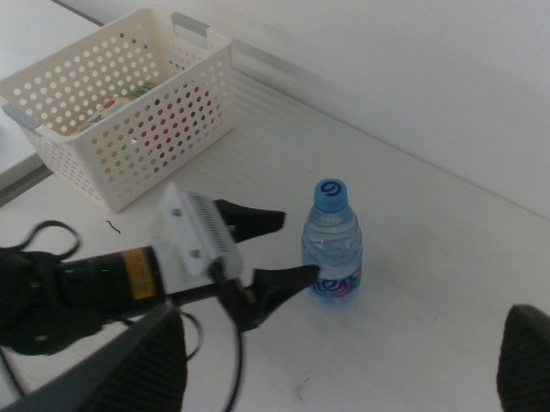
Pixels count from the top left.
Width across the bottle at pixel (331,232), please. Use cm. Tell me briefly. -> The span of the bottle at pixel (331,232) from edge to edge is 6.1 centimetres.
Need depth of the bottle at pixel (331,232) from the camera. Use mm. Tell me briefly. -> The distance from the camera to the bottle at pixel (331,232) is 501 millimetres.
